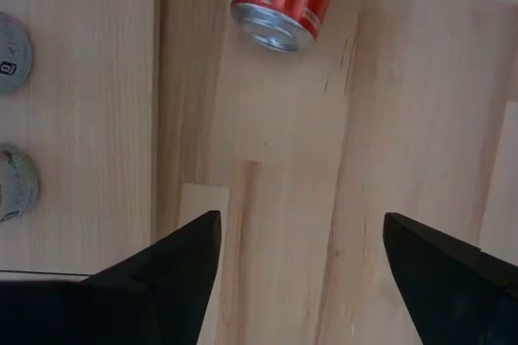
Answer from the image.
**Question:** what move, relative to the hand itself, reaches the can at [281, 22]
Spell it out.
**Answer:** left by one centimetre, up by eight centimetres, forward by thirteen centimetres

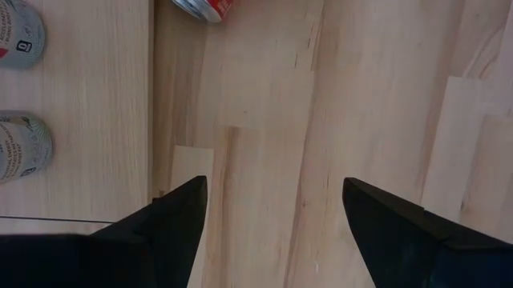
**Question:** what move, relative to the hand itself, reaches the can at [22, 28]
Spell it out.
**Answer:** left by eighteen centimetres, up by seven centimetres, forward by eleven centimetres

